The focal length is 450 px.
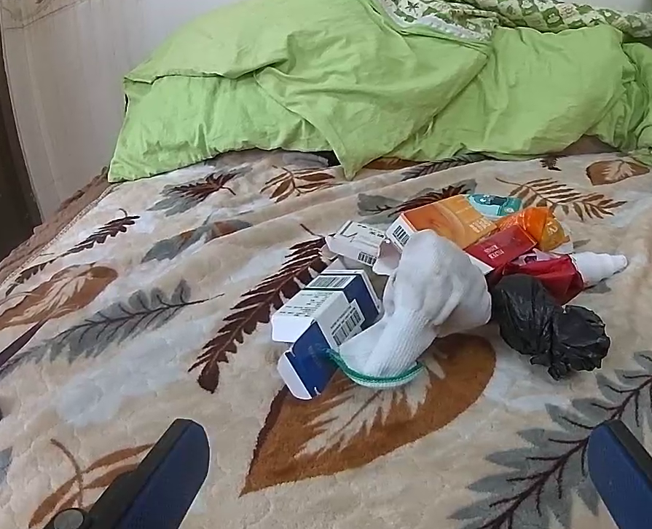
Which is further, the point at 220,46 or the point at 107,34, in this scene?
the point at 107,34

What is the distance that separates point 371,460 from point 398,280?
101mm

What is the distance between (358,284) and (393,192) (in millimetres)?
260

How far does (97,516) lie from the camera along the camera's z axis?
0.223 ft

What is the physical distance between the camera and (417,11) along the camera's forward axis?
719 millimetres

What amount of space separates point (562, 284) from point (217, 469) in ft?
0.818

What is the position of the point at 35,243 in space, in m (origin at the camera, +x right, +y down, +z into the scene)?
(-0.476, -0.041, 0.617)

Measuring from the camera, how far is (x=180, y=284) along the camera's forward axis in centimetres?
39.8

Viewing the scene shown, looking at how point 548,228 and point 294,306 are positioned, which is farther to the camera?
point 548,228

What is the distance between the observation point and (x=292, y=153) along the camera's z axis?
0.723m

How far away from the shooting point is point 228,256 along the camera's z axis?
431mm

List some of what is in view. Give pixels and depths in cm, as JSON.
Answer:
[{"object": "blue-white box", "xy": [323, 319], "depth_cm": 27.8}, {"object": "white glove", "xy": [439, 289], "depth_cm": 23.8}, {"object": "crumpled black bag", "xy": [548, 329], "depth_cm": 23.5}]

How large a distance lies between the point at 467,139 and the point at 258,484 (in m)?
0.642

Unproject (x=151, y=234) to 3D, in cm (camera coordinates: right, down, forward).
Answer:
(-23.3, -4.1, 56.2)

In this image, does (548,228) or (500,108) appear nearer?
(548,228)

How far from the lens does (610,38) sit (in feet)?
2.208

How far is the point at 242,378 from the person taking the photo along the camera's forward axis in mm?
283

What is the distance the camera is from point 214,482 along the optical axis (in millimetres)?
210
